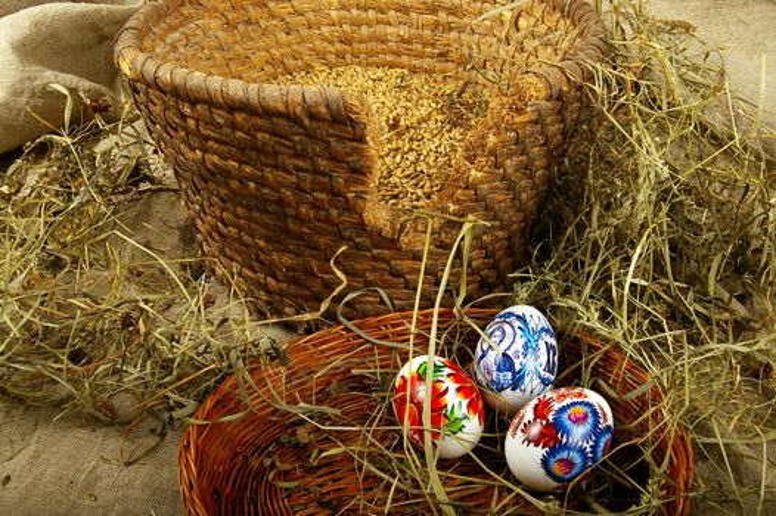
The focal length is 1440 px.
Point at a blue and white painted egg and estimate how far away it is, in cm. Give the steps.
Location: (515, 358)
Edges: (500, 412), (531, 307)
Apparent size = sqrt((531 - 500)^2 + (412 - 307)^2) = 109 px
Real size: about 5.5 cm
Distance from the camera = focal length * real size / apparent size = 1440 * 5.5 / 109 = 72.7 cm
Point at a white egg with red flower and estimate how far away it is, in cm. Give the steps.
Location: (558, 437)
Edges: (512, 472), (605, 401)
Apparent size = sqrt((605 - 512)^2 + (472 - 401)^2) = 117 px
Real size: about 5.5 cm
Distance from the camera = focal length * real size / apparent size = 1440 * 5.5 / 117 = 67.7 cm
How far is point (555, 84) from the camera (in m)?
0.749
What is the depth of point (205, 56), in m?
0.969
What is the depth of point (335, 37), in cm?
102.8
